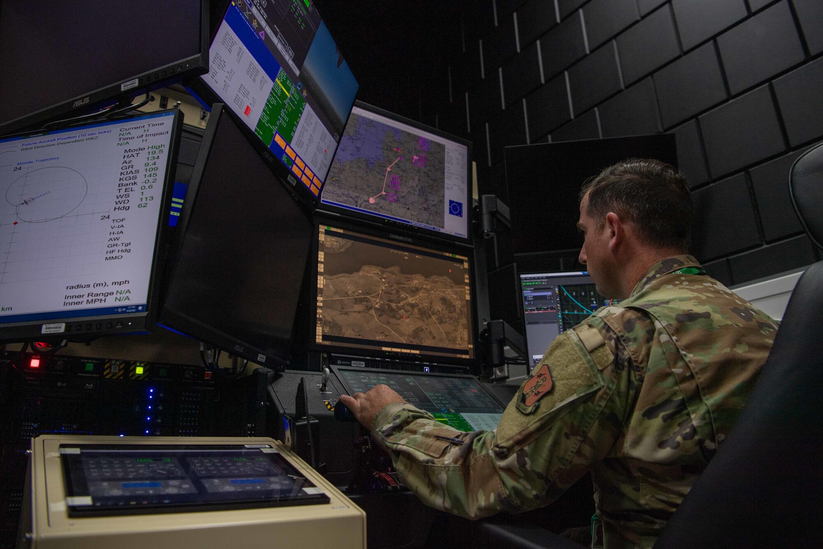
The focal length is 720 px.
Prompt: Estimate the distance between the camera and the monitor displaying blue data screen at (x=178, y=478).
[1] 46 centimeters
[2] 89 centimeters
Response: [2] 89 centimeters

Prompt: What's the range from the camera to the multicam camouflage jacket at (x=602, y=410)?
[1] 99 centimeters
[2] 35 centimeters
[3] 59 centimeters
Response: [1] 99 centimeters

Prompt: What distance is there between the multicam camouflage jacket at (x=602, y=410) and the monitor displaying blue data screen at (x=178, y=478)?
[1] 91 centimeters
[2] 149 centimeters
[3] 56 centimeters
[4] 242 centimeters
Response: [3] 56 centimeters

